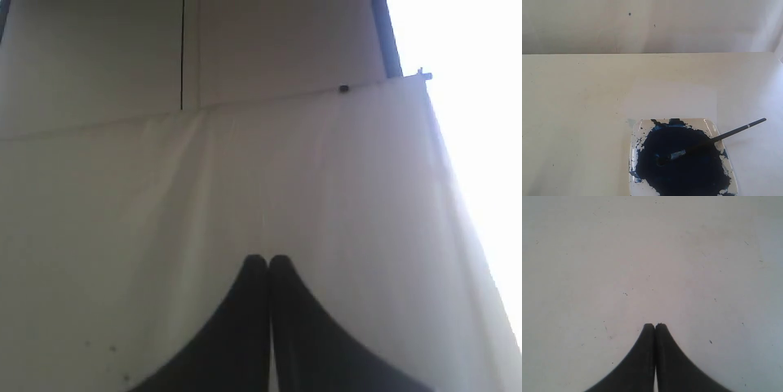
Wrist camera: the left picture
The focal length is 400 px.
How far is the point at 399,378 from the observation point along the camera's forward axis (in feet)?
0.199

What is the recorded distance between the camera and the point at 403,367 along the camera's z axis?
247mm

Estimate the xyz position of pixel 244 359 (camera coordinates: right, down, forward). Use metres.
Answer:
(-0.003, 0.031, 0.069)

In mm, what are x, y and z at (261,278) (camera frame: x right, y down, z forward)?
(0, 25, 101)

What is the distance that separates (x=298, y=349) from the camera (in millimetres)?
71

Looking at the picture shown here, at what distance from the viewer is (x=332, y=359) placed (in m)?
0.067

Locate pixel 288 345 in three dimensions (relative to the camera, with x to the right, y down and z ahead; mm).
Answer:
(5, 31, 75)

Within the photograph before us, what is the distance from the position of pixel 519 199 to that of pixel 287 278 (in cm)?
26.4

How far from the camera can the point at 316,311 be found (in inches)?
3.34

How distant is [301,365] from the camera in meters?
0.066

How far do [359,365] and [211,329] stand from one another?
0.029m

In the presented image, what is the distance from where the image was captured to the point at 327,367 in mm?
65

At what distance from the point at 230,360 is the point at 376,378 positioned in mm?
24

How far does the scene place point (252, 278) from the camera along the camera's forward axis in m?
0.100

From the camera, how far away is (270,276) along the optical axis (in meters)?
0.103
